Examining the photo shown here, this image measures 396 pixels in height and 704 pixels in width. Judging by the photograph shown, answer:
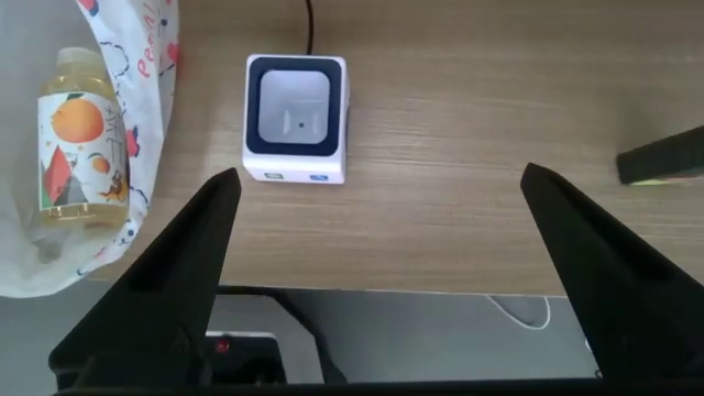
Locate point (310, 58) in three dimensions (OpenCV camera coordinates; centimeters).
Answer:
(-3.6, -12.6, 32.9)

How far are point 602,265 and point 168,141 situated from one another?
1.345 ft

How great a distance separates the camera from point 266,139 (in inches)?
12.97

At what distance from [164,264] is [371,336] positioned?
41.43 inches

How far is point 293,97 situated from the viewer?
13.01 inches

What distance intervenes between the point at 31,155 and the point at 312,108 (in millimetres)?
314

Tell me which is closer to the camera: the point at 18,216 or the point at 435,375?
the point at 18,216

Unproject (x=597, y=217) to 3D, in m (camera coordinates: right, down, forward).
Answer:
(0.062, 0.005, 0.090)

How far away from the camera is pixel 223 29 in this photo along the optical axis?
0.414 meters

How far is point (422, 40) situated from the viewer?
0.404 m

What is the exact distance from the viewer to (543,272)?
0.361 metres

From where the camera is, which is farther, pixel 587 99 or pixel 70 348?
pixel 587 99

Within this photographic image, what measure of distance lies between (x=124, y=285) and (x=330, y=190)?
1.005ft

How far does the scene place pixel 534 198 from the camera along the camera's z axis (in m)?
0.114

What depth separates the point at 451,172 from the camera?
14.94 inches

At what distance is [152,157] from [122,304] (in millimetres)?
305

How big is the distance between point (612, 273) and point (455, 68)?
1.183 feet

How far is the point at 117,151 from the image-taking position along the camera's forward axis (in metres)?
0.348

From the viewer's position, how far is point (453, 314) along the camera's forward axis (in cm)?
106.5

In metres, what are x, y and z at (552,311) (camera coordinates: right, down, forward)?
(0.601, 0.343, 1.063)

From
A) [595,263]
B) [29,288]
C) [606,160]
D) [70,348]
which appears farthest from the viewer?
[606,160]

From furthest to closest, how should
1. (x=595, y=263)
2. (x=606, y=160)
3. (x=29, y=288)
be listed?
(x=606, y=160) → (x=29, y=288) → (x=595, y=263)
